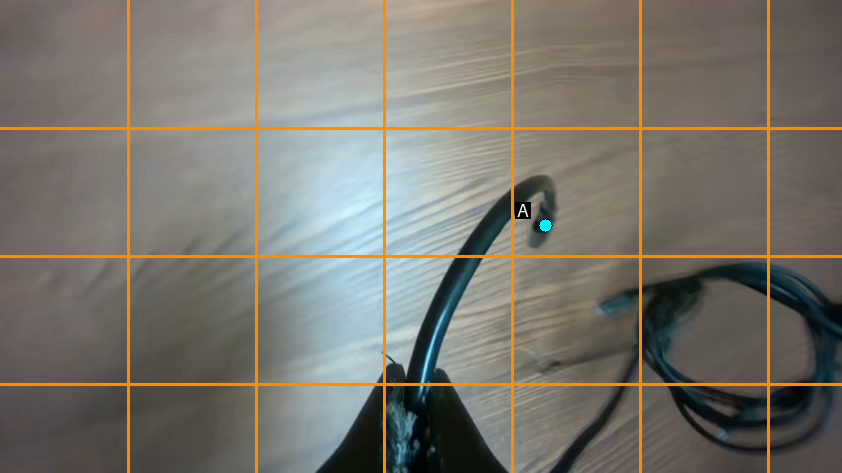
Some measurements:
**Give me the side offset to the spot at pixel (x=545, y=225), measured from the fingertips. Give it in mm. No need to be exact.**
128 mm right, approximately.

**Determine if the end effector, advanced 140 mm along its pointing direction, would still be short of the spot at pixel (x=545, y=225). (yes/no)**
Yes

